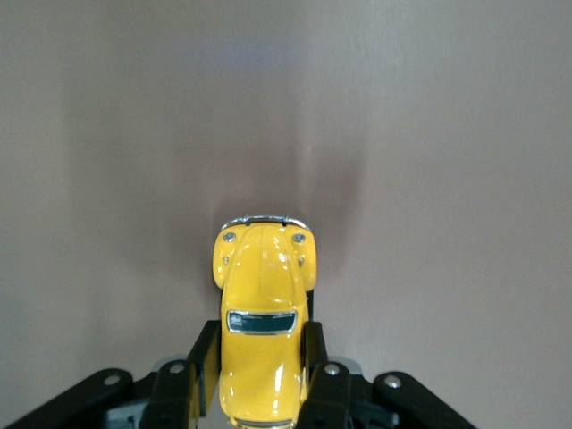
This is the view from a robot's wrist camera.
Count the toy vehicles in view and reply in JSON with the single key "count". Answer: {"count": 1}
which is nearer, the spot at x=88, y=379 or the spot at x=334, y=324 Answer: spot at x=88, y=379
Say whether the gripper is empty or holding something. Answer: Holding something
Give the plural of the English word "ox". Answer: Oxen
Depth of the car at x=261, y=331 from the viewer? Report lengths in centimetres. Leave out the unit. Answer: 14.1
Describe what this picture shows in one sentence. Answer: A shiny yellow toy car is held between two black gripper fingers in front of a plain grey surface.
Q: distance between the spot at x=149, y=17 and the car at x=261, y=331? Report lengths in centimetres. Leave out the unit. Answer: 14.0
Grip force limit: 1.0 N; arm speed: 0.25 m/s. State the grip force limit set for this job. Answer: 1.0 N
